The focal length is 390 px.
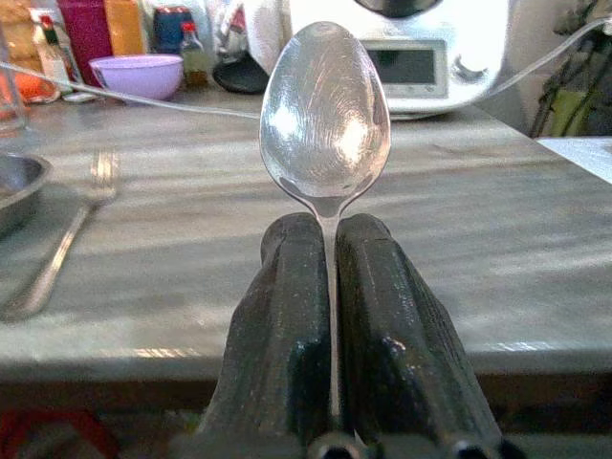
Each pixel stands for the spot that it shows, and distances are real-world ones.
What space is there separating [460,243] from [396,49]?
0.354m

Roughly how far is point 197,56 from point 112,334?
0.637m

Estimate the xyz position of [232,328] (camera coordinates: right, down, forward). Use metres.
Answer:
(-0.012, 0.018, 0.067)

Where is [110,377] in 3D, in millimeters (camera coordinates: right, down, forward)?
(-91, 72, 182)

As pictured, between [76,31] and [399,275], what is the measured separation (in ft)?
2.643

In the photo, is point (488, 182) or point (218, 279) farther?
point (488, 182)

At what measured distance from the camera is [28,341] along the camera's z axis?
186 millimetres

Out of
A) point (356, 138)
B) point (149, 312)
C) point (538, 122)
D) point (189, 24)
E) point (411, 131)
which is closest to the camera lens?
point (356, 138)

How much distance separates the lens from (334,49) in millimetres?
127

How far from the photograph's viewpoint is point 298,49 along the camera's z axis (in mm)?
127

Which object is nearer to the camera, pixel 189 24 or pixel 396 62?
pixel 396 62

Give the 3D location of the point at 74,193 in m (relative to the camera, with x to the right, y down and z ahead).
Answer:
(-0.194, -0.026, 0.327)

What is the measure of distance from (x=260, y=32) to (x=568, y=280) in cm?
63.8

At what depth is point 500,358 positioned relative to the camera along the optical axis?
0.575ft

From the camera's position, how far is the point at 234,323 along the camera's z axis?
68 millimetres

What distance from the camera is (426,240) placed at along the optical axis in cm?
25.8

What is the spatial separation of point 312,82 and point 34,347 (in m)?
0.177

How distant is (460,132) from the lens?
466 millimetres

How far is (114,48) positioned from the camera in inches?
27.18

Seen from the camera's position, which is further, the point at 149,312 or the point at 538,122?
the point at 538,122

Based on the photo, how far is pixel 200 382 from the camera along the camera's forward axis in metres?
0.184

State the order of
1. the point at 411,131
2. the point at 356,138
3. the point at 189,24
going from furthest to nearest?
the point at 189,24
the point at 411,131
the point at 356,138

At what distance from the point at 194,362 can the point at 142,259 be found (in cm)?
9.3
